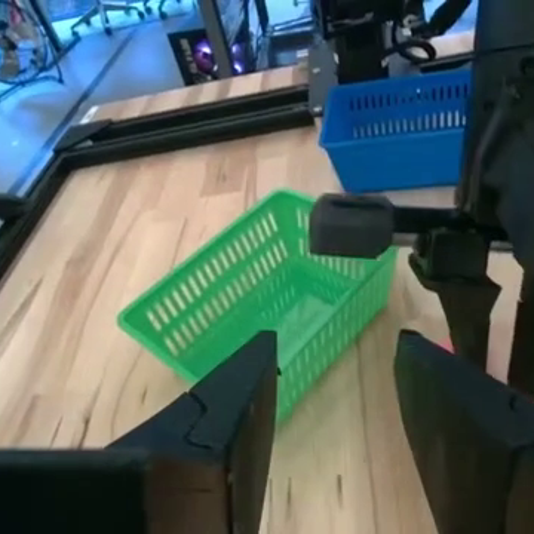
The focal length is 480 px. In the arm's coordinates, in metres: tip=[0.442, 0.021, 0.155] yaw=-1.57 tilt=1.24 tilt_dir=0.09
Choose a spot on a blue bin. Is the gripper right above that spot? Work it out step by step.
Blue bin: pixel (399, 110)
Spot straight below the gripper: below the image
Offset right in the image ≈ 0.062 m
Offset up in the image ≈ 0.385 m
Image right, in the arm's axes = (cos(yaw), sin(yaw)) = (cos(-1.57), sin(-1.57)) = (0.001, -1.000)
Image up, in the arm's axes = (-sin(yaw), cos(yaw)) = (1.000, 0.001)
Move = offset right * image right + offset up * image up = 0.062 * (0.001, -1.000) + 0.385 * (1.000, 0.001) = (0.385, -0.062) m
Target = tip + move = (0.442, 0.021) + (0.385, -0.062) = (0.827, -0.041) m
Distance to move = sqrt(0.385^2 + (-0.062)^2) = 0.390 m
Lined up (within 0.02 m)? 0.390 >= 0.02, so no
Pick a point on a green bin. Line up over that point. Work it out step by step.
Green bin: pixel (264, 303)
Spot straight below the gripper: below the image
Offset right in the image ≈ -0.073 m
Offset up in the image ≈ 0.183 m
Image right, in the arm's axes = (cos(yaw), sin(yaw)) = (cos(-1.57), sin(-1.57)) = (0.001, -1.000)
Image up, in the arm's axes = (-sin(yaw), cos(yaw)) = (1.000, 0.001)
Move = offset right * image right + offset up * image up = -0.073 * (0.001, -1.000) + 0.183 * (1.000, 0.001) = (0.183, 0.073) m
Target = tip + move = (0.442, 0.021) + (0.183, 0.073) = (0.625, 0.094) m
Distance to move = sqrt(0.183^2 + 0.073^2) = 0.197 m
Lined up before the move (within 0.02 m)? 0.197 >= 0.02, so no
